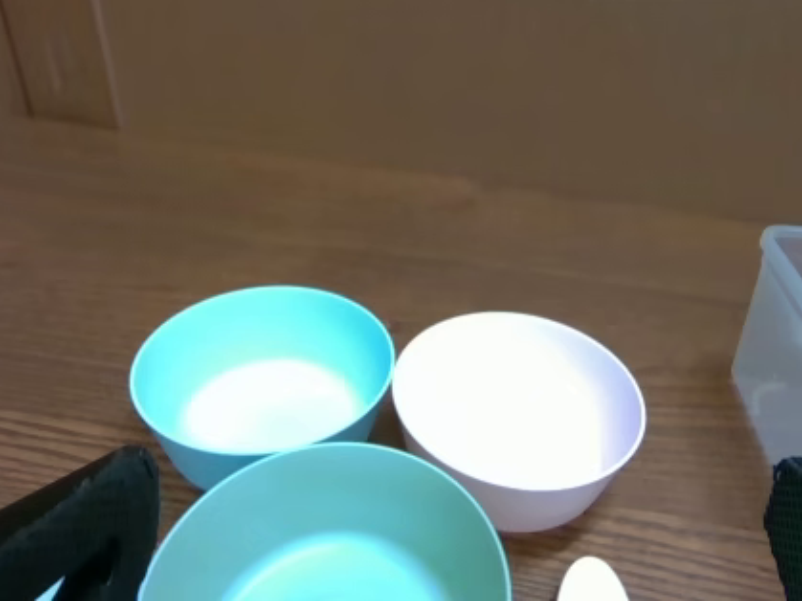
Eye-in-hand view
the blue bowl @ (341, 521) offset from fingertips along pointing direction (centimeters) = 11.2
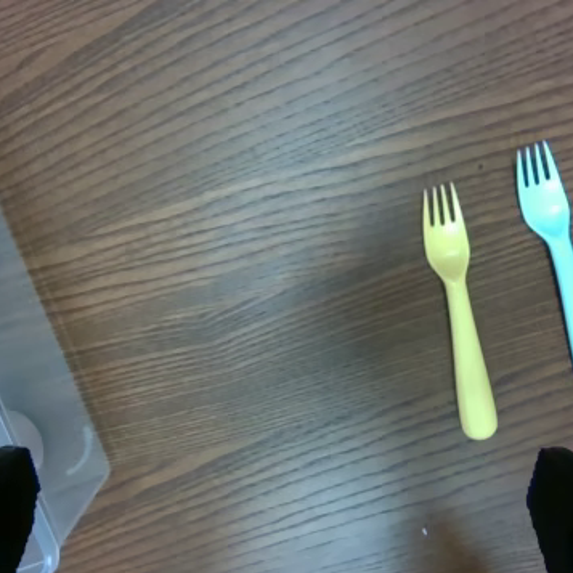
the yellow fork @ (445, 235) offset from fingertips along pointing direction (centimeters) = 22.3
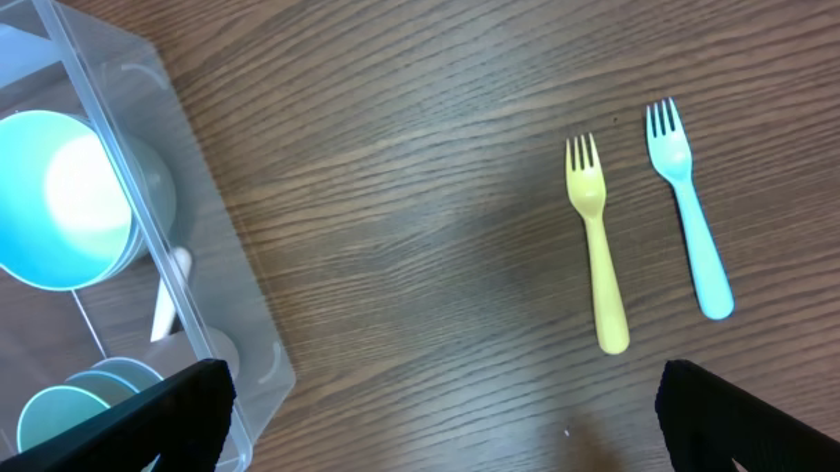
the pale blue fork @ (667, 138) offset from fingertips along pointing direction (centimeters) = 22.3
